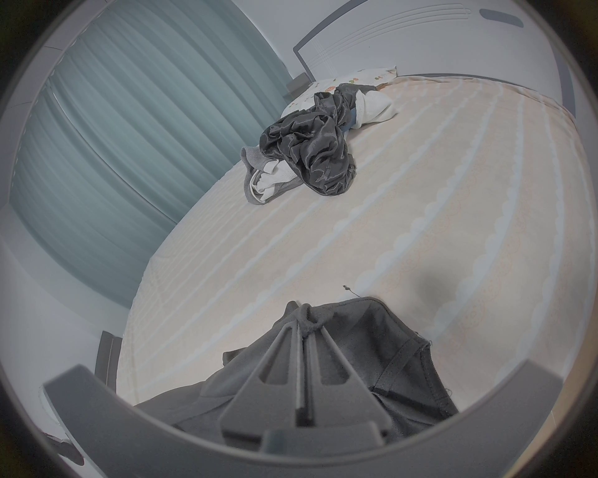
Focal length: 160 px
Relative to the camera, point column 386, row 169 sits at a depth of 9.0 inches.
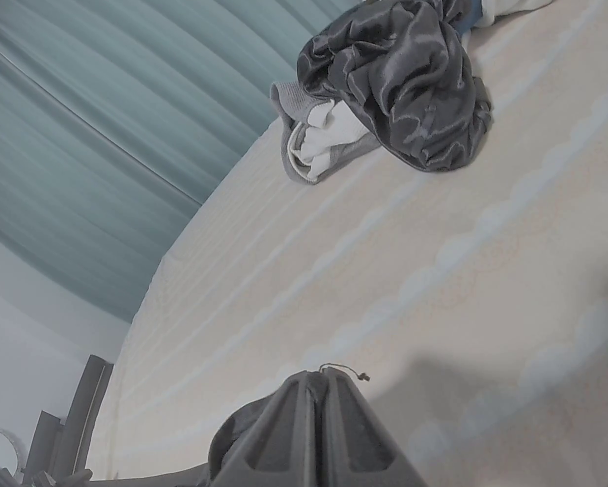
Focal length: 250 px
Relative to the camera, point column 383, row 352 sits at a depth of 5.3 inches.
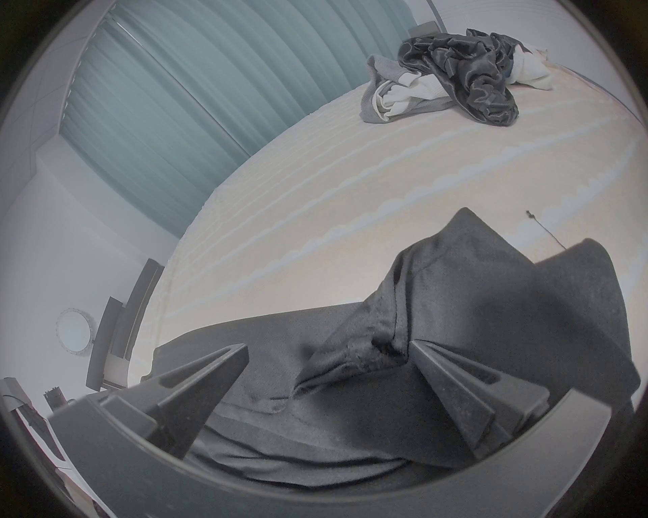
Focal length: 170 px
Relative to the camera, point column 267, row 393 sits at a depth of 4.2 inches.
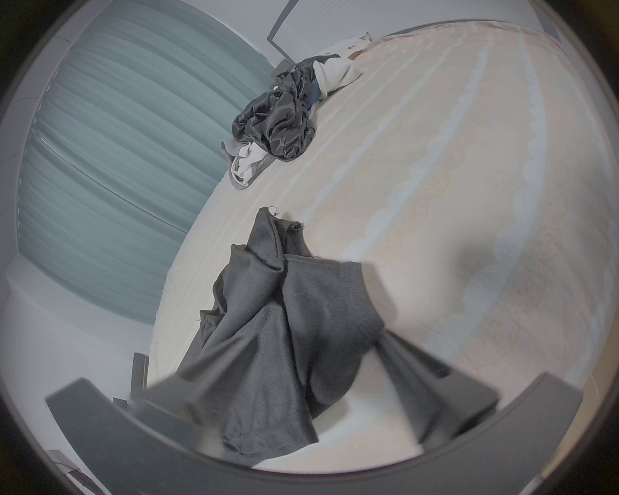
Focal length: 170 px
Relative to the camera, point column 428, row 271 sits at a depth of 3.1 inches.
